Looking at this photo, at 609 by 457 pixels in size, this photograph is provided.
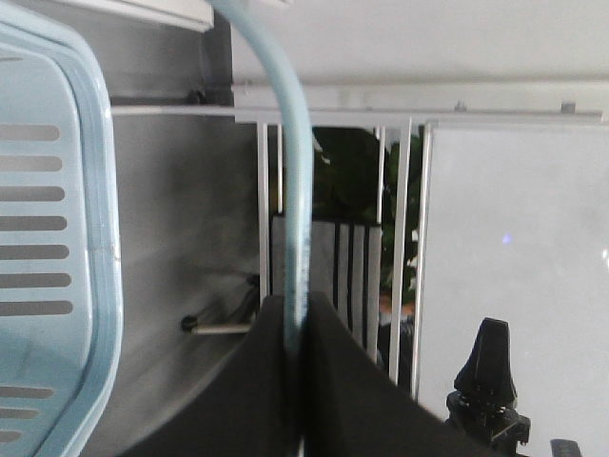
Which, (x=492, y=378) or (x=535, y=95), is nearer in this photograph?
(x=492, y=378)

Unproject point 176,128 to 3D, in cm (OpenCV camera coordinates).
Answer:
(-37.1, -25.6, 149.1)

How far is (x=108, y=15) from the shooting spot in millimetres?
1215

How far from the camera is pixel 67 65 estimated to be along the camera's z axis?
24.0 centimetres

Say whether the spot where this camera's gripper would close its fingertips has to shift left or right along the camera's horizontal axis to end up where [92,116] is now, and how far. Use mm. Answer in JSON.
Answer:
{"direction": "left", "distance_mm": 107}

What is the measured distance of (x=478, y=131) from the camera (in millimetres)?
996

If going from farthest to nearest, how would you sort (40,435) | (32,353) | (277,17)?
(277,17) → (32,353) → (40,435)

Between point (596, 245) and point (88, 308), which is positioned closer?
point (88, 308)

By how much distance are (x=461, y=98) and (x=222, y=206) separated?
92.1 cm

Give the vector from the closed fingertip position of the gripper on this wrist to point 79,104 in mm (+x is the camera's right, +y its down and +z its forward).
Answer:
(-113, -85, 129)

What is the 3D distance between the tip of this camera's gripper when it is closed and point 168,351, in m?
1.534

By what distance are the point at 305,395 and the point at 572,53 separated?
1.341m

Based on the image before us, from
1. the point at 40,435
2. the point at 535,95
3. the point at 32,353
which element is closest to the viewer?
the point at 40,435

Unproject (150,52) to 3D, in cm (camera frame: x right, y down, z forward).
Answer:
(-41.4, -45.3, 137.1)

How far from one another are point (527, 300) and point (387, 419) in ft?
3.531

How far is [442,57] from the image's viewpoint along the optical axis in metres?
1.285

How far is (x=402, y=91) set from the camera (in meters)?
1.347

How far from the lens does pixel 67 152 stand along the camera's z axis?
267mm

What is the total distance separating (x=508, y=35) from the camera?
1211 millimetres

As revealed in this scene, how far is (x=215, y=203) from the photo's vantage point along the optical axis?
1.730 metres

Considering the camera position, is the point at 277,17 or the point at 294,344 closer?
the point at 294,344

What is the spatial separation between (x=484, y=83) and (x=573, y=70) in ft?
0.669

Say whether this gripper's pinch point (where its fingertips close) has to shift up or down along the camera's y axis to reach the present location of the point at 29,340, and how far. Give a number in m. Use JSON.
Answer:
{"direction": "down", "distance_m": 0.054}

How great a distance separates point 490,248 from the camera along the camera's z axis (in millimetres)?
1024

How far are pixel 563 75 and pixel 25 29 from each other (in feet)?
4.201

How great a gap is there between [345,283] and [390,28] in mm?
724

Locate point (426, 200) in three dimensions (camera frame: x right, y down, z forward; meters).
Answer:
(0.300, -0.018, 1.058)
